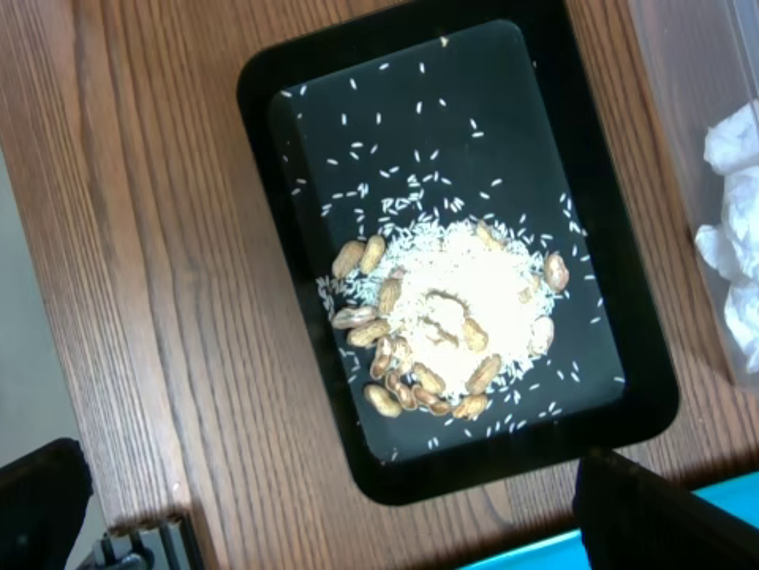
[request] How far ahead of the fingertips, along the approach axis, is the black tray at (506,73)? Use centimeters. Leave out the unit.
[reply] 27
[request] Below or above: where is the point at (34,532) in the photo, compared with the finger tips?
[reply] below
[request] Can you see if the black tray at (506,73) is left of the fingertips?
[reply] no
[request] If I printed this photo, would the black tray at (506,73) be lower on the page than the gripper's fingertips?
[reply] no
